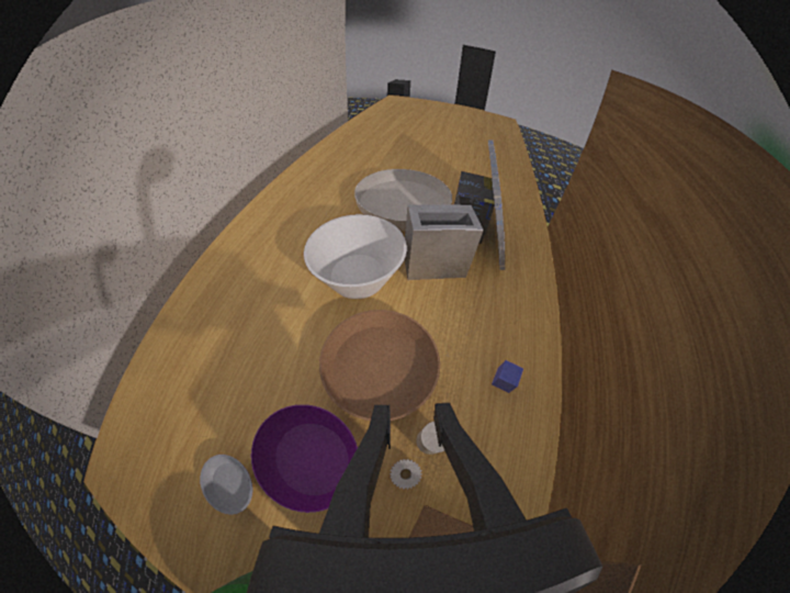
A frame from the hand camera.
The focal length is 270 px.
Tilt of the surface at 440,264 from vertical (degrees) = 0
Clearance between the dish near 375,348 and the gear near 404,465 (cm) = 4
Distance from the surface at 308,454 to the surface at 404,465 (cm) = 8
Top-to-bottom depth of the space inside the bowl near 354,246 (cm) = 5
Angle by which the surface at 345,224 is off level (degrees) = 66
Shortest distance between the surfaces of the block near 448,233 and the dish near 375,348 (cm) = 6
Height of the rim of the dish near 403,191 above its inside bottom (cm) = 2
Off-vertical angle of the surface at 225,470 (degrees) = 89
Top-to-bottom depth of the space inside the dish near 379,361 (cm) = 2
